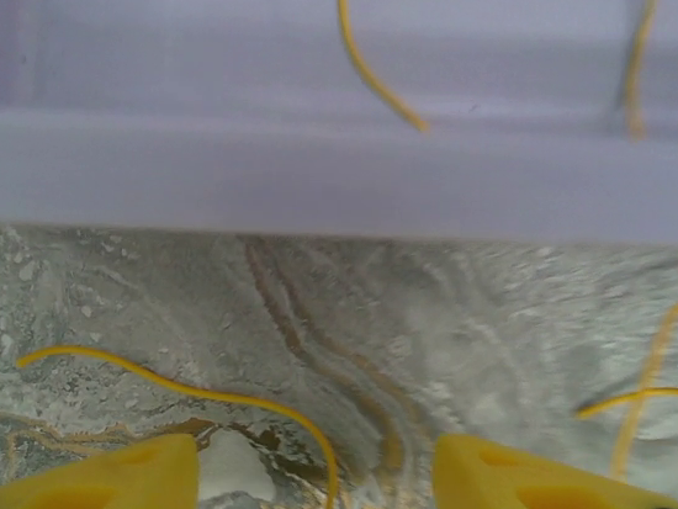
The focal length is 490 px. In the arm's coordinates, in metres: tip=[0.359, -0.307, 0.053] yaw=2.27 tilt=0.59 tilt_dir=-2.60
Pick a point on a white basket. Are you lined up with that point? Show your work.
White basket: at (210, 106)
Spot straight below the gripper: (302, 432)
Offset right in the picture ~ -0.024 m
Offset up in the picture ~ 0.084 m
Picture right, in the arm's axes = (cos(yaw), sin(yaw)) = (cos(2.27), sin(2.27)) = (-0.644, 0.765)
Picture up, in the arm's axes = (-sin(yaw), cos(yaw)) = (-0.765, -0.644)
Move = offset right * picture right + offset up * picture up = -0.024 * (-0.644, 0.765) + 0.084 * (-0.765, -0.644) = (-0.049, -0.072) m
Goal = tip + move = (0.359, -0.307) + (-0.049, -0.072) = (0.310, -0.379) m
Length of the move = sqrt((-0.049)**2 + (-0.072)**2) = 0.087 m
Lined up (within 0.02 m)? 0.087 >= 0.02, so no
